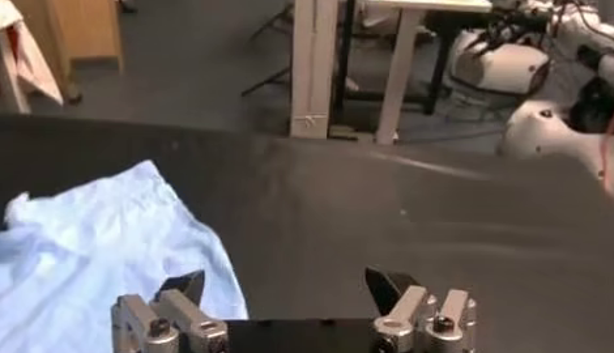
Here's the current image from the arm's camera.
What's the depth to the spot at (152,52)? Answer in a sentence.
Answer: The range from the camera to the spot at (152,52) is 294.4 cm.
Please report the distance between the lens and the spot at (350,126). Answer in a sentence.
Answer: Measured from the camera, the spot at (350,126) is 223.4 cm away.
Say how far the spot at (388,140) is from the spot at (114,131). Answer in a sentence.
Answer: The direct distance between the spot at (388,140) and the spot at (114,131) works out to 114.5 cm.
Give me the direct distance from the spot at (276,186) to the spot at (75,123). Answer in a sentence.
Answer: The vector from the spot at (276,186) to the spot at (75,123) has a length of 30.2 cm.
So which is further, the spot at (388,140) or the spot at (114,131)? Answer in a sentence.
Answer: From the camera's viewpoint, the farther of the spot at (388,140) and the spot at (114,131) is the spot at (388,140).
